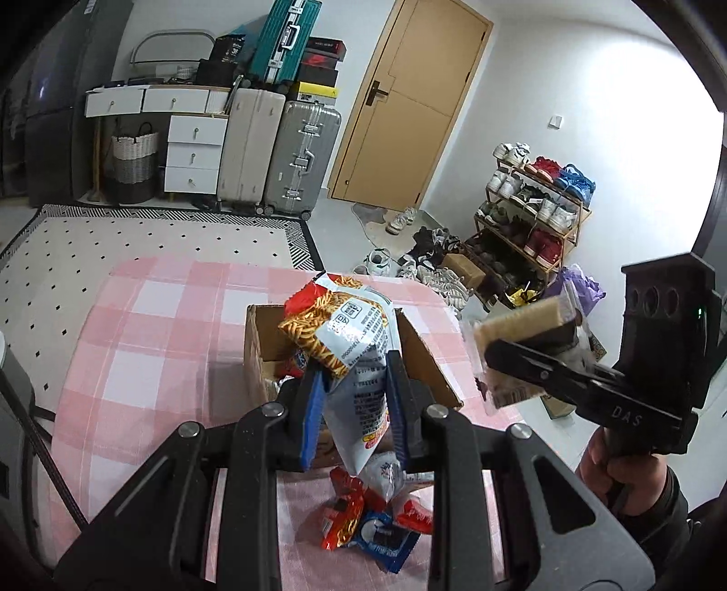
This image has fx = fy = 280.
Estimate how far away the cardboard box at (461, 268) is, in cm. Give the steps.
Real size ≈ 36.1 cm
Edges: (446, 254), (480, 284)
Apparent size = sqrt((480 - 446)^2 + (284 - 254)^2) = 45 px
Distance = focal length * real size / apparent size = 280 * 36.1 / 45 = 224.6 cm
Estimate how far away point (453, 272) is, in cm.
210.5
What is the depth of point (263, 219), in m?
2.071
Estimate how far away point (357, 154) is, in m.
2.666
